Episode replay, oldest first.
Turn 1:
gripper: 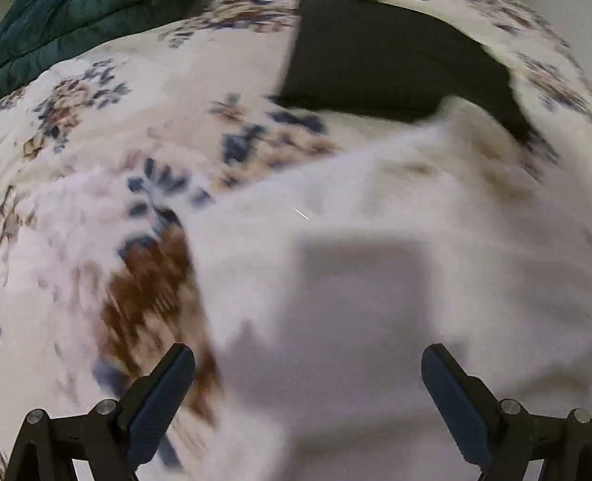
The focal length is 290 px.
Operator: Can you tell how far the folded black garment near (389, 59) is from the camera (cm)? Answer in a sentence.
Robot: It's roughly 28.7 cm from the lens.
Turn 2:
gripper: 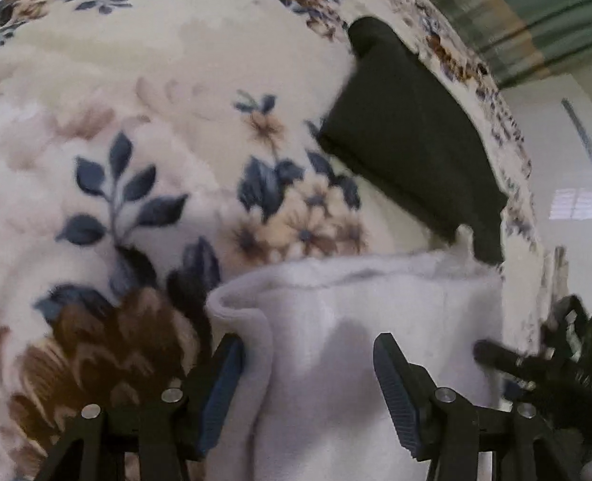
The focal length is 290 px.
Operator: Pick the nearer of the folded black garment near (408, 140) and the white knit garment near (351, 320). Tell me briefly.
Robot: The white knit garment, I think.
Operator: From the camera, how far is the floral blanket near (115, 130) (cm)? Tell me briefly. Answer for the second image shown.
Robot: 13.8 cm from the camera.
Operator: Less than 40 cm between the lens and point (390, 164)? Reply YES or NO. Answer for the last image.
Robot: YES
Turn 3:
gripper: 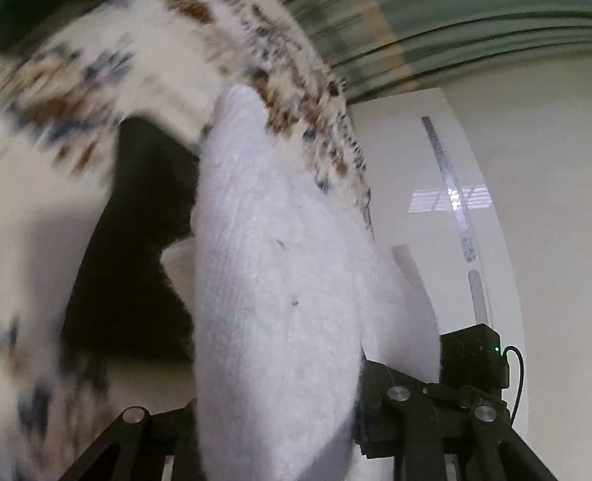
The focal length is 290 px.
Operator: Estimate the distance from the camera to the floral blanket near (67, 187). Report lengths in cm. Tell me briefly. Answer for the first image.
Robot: Looks like 25.5 cm.
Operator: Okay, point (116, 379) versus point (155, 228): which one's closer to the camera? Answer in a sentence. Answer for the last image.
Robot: I'd say point (116, 379).
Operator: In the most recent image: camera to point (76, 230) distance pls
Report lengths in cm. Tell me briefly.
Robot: Close to 23.3 cm.
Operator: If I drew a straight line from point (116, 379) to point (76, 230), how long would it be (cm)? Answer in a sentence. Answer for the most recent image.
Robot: It's about 15.3 cm.
